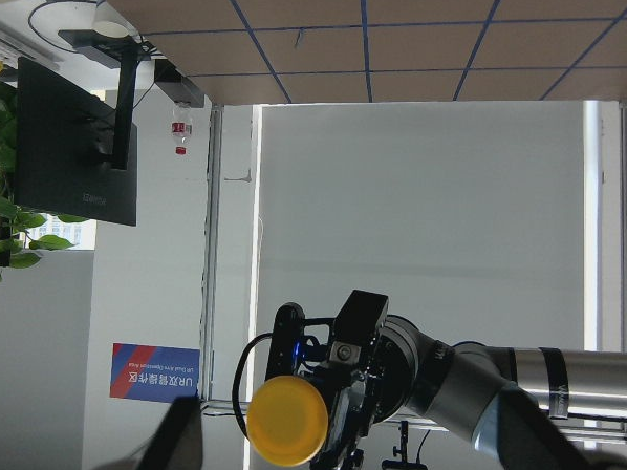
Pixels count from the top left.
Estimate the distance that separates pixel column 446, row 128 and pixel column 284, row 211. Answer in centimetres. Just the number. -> 97.2
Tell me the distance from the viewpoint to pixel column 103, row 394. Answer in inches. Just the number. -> 107.1
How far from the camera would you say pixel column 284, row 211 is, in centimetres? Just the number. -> 270.2
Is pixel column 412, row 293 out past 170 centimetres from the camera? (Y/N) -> Y
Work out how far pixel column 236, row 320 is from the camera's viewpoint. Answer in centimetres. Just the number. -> 266.9
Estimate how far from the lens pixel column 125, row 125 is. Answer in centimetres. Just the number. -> 124.4
